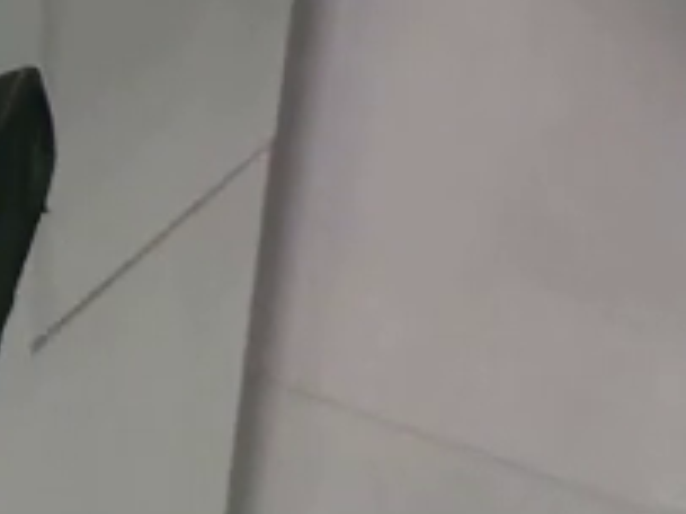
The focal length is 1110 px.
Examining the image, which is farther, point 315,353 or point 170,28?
point 315,353

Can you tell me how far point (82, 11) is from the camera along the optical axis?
1.060 ft

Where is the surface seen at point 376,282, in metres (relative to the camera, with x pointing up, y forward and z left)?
(-0.015, 0.701, -0.022)

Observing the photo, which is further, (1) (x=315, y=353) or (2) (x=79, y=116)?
(1) (x=315, y=353)

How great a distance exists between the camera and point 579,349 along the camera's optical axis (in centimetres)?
67.0

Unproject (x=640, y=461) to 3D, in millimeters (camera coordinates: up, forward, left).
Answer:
(-123, 683, -182)

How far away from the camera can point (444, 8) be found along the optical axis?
617mm

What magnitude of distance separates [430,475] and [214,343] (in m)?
0.279

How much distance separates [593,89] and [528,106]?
0.124ft

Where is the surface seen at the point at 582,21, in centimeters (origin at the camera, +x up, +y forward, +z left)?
(12.9, 59.3, -13.1)

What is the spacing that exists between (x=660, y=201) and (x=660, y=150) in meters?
0.030

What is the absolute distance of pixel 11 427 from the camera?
0.362 meters

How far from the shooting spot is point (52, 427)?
1.268 ft

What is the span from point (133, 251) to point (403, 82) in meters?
0.282

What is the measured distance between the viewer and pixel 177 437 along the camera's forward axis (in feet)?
1.649

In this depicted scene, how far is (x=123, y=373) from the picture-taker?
16.78 inches

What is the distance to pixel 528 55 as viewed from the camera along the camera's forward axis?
0.611 meters

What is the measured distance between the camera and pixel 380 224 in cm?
68.4

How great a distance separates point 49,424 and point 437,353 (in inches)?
14.13

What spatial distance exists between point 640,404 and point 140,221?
38.2 centimetres
